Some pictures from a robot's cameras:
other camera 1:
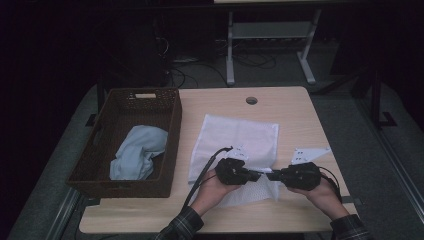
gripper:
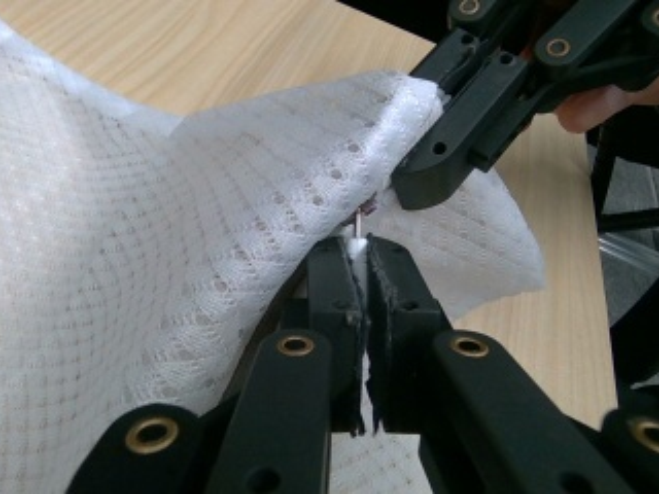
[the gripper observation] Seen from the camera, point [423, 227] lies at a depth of 0.14 metres.
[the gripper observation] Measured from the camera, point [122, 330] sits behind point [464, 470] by 0.09 metres.
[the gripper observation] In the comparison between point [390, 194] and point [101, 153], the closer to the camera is point [390, 194].
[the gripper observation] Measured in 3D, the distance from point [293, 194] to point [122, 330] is 0.08 metres.
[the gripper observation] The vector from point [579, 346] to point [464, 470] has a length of 0.17 metres.
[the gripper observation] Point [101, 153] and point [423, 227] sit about 0.14 metres from each other.
